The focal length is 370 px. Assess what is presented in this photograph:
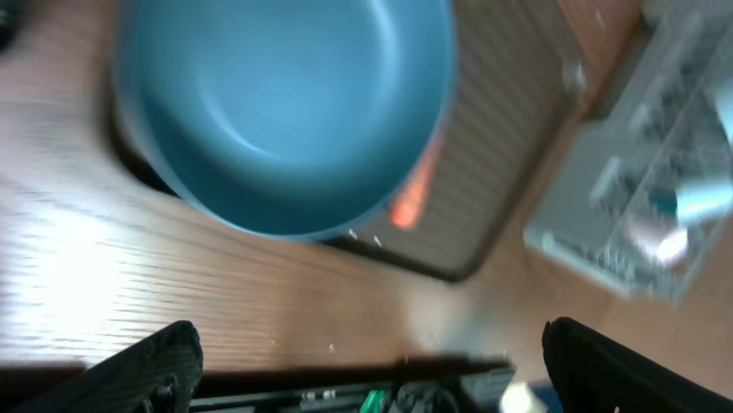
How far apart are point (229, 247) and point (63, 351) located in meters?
0.120

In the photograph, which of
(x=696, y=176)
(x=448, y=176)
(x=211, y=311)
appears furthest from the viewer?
(x=696, y=176)

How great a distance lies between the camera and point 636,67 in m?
0.460

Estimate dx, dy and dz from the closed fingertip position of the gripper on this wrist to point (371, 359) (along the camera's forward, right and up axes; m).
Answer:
(0.328, 0.003, -0.140)

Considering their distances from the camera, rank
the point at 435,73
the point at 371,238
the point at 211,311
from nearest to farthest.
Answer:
1. the point at 435,73
2. the point at 211,311
3. the point at 371,238

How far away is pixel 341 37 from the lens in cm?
25.8

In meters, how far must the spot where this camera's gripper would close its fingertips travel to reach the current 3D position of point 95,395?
0.056

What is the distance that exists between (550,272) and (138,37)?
1.993 feet

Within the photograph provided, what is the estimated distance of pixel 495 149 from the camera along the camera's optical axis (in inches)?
15.76

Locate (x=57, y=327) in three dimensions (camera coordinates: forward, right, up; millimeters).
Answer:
(231, -196, -76)

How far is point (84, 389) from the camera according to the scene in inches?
2.37

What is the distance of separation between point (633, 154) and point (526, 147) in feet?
0.429

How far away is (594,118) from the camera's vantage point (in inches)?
18.83

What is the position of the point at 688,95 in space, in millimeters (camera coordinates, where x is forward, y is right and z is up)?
(416, 361, 126)

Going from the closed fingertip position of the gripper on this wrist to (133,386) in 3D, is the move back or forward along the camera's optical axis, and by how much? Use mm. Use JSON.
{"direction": "back", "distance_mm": 25}

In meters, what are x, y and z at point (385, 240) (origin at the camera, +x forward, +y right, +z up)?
(0.361, 0.015, -0.032)

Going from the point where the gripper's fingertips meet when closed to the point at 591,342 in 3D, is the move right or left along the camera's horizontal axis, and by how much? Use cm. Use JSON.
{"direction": "right", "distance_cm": 4.7}

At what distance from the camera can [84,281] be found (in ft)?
0.753

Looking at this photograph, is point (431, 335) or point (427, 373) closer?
point (431, 335)

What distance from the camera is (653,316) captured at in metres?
0.901

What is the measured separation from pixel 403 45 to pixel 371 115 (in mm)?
55

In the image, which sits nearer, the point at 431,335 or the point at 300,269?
the point at 300,269

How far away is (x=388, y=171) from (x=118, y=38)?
18.2cm

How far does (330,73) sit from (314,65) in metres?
0.013

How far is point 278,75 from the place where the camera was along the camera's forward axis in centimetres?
24.5

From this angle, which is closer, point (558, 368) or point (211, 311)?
point (558, 368)

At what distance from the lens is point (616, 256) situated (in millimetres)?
491
